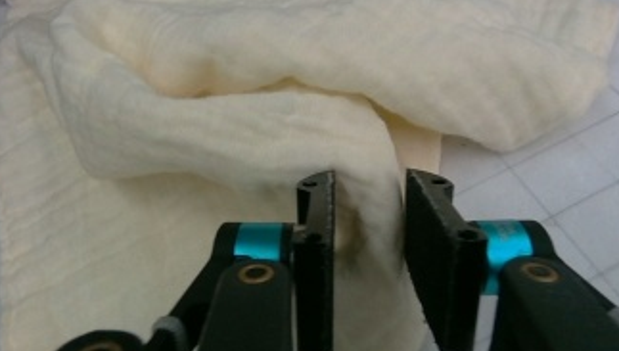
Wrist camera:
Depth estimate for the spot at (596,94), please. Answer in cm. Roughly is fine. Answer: 13 cm
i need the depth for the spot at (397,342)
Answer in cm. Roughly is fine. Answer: 11 cm
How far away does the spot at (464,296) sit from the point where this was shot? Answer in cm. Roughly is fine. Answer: 7 cm
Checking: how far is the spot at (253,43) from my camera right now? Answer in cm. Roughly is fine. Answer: 12 cm
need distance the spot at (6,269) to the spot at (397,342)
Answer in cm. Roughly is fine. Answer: 13 cm
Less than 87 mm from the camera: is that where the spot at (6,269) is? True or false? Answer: false
